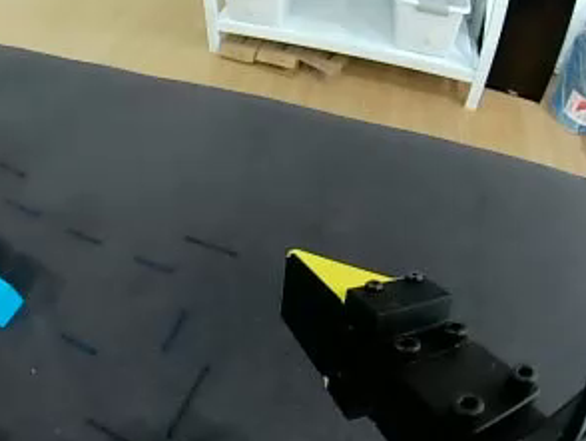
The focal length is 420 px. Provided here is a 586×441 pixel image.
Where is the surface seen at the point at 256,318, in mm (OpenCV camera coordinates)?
(-23, 71, 302)

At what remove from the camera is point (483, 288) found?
1.070 feet

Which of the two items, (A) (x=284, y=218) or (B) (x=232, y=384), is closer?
(B) (x=232, y=384)

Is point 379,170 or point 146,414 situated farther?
point 379,170

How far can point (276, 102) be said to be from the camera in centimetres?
43.1

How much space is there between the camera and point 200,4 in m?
1.92

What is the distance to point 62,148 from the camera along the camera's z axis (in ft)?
1.23

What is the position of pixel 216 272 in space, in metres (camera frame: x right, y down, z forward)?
(-0.057, 0.040, 0.320)

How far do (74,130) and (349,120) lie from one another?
28.7 centimetres

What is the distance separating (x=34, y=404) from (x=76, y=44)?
1.94 m

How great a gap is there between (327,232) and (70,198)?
0.23 metres

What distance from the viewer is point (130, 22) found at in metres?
1.80

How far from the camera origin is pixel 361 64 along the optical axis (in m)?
1.67

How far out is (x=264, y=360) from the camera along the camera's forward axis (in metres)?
0.29

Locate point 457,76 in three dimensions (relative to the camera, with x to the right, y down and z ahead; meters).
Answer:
(0.663, -0.483, 1.478)

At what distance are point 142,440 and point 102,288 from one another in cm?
12.5

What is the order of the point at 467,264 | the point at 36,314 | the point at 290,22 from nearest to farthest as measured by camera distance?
the point at 36,314, the point at 467,264, the point at 290,22

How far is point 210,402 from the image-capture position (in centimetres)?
26.4

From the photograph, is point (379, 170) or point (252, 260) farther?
point (379, 170)

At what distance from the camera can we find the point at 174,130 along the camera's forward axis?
39.8 cm

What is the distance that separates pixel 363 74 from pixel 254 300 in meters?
1.50

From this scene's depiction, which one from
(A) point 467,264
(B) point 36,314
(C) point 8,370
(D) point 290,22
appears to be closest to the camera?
(C) point 8,370

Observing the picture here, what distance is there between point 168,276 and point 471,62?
1530 mm
